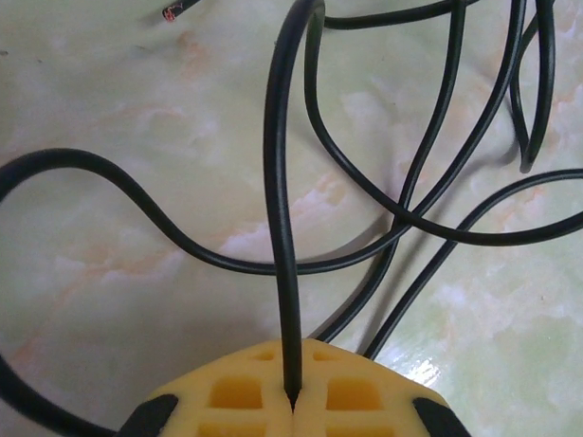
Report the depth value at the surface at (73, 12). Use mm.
roughly 102 mm

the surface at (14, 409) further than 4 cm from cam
yes

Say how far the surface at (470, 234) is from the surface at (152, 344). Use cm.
roughly 9.2 cm

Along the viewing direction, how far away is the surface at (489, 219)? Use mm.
roughly 129 mm

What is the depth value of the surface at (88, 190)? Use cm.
roughly 9.3 cm

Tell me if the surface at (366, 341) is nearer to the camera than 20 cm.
yes

